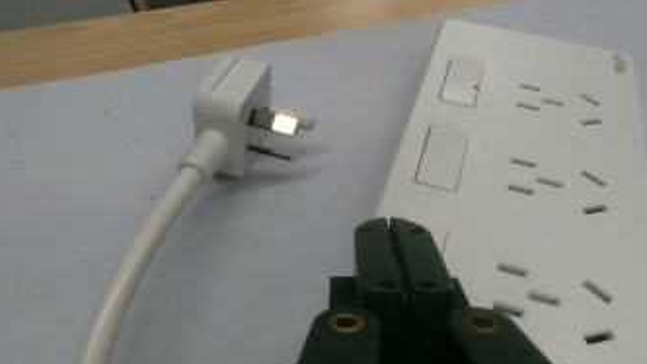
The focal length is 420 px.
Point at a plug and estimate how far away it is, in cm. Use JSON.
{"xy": [234, 111], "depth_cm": 14.0}
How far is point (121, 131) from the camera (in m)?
0.180
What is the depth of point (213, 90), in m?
0.141
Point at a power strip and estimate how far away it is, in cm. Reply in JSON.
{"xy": [521, 180], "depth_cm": 13.9}
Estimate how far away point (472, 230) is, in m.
0.126
